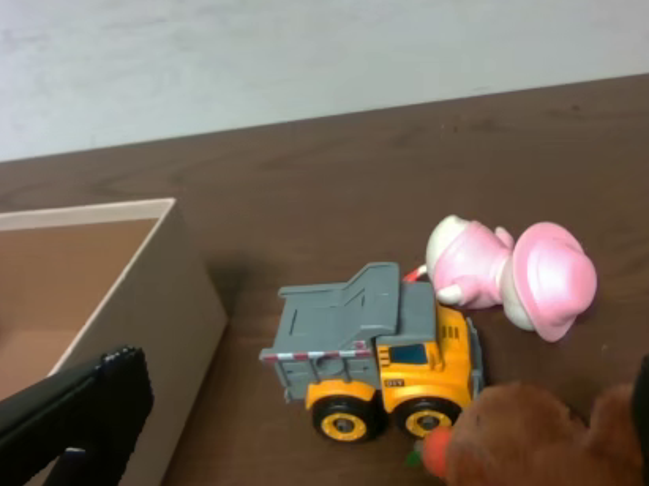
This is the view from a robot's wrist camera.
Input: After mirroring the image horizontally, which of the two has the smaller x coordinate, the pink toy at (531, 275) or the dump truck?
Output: the pink toy
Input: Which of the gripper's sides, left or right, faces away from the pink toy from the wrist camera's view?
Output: left
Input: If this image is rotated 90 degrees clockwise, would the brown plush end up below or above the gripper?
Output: below
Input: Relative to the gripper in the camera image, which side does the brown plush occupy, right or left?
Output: right
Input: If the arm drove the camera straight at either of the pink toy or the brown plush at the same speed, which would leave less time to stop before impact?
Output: the brown plush
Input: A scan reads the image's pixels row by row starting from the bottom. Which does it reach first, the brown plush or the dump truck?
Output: the brown plush
